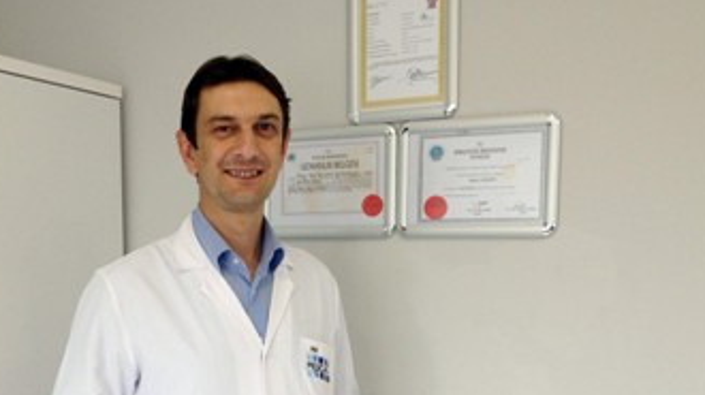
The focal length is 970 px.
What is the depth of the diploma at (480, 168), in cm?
198.8
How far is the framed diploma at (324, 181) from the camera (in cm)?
214.3
